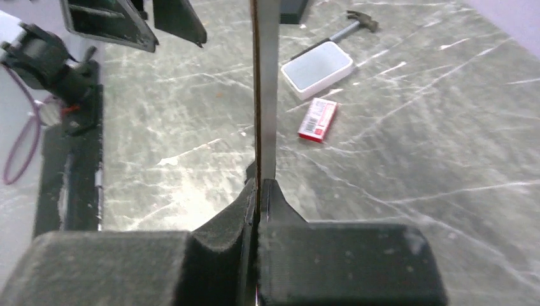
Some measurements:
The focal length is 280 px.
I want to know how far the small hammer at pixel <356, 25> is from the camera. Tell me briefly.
It's 504 mm away.

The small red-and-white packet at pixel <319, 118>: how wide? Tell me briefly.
Close to 40 mm.

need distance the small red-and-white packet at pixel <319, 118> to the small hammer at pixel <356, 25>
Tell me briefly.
Estimated: 219 mm.

